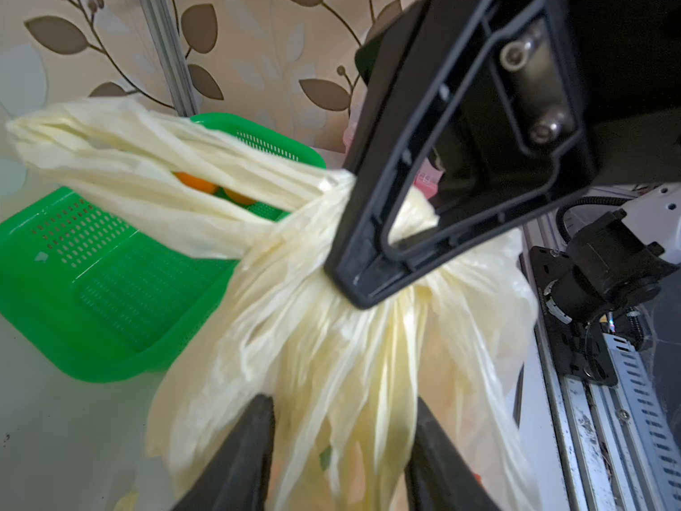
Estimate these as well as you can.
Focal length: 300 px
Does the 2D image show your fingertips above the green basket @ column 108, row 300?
No
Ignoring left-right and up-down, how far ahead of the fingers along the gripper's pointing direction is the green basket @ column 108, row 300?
About 10.1 inches
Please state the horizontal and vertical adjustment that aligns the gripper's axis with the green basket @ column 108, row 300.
11.9 inches left; 6.1 inches down
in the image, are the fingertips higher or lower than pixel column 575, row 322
Lower
